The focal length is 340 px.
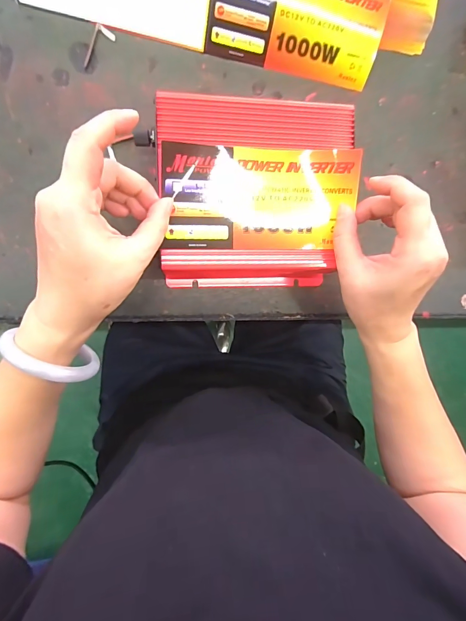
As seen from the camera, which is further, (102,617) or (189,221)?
(189,221)

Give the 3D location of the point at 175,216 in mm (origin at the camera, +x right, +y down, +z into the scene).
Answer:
(-46, -76, 271)

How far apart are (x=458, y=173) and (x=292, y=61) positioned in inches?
8.69

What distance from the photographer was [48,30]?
310 mm

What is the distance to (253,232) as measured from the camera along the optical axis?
0.285m

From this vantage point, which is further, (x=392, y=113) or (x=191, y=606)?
(x=392, y=113)

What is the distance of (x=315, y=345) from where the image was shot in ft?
1.668

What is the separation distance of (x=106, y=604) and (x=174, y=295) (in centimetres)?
24.2

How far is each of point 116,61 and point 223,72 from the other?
10.2 cm

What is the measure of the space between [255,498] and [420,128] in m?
0.402

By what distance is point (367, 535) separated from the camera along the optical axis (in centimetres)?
20.1

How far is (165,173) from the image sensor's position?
25.6 cm

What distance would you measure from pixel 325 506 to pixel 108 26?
1.443ft

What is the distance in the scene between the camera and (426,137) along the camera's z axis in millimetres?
370

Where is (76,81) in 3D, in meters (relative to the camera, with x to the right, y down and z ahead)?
(-0.147, -0.216, 0.317)

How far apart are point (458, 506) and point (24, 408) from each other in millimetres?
371

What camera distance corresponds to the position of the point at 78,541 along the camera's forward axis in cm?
19.0

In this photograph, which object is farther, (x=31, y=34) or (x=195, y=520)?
(x=31, y=34)

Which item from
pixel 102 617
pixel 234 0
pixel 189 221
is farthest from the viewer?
pixel 234 0

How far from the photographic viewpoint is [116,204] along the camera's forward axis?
0.861 ft

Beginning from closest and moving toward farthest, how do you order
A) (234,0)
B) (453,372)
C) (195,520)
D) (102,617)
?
(102,617), (195,520), (234,0), (453,372)

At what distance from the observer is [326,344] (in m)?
0.507

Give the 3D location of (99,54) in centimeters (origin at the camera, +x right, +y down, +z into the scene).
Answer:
(-12.6, -24.3, 31.9)
